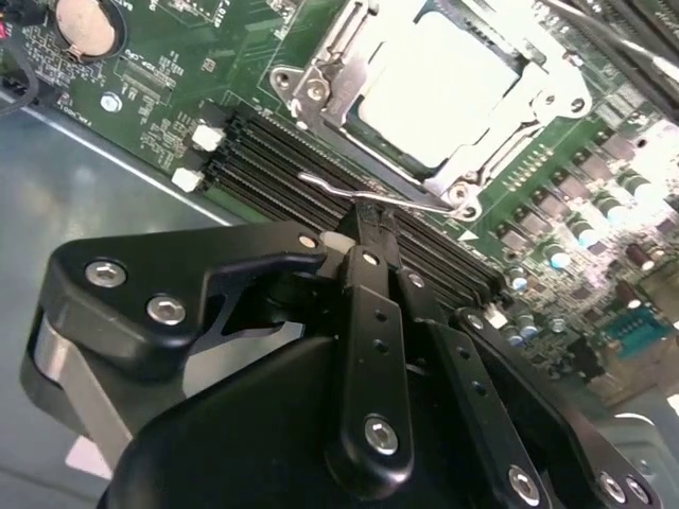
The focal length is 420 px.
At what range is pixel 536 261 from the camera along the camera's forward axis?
0.193 meters

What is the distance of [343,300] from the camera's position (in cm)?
9.8

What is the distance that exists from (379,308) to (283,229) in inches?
1.32

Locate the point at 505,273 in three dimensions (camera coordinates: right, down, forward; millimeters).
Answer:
(79, 10, 198)

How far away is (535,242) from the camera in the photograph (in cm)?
18.8

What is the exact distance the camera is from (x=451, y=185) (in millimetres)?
170

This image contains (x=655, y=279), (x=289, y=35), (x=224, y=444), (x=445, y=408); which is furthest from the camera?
(x=655, y=279)

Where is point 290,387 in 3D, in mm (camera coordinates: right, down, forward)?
(-8, 23, 71)

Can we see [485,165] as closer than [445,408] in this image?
No

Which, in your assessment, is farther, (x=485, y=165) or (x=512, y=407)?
(x=485, y=165)

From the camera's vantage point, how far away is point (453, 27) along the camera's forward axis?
13.6 cm

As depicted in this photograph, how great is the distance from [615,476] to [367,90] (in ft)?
0.426

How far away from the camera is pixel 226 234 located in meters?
0.097

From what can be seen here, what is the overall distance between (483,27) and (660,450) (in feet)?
0.597

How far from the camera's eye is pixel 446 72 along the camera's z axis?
14.4 cm

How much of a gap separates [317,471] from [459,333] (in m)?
0.054

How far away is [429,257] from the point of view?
19.4 cm

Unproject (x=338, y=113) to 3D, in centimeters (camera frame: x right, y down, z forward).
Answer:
(0.1, -5.1, 15.5)

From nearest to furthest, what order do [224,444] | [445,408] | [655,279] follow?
[224,444] < [445,408] < [655,279]

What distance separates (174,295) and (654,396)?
0.711 feet

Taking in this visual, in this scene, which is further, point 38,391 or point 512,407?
point 512,407

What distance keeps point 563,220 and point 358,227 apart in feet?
0.330

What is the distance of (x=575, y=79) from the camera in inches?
5.81
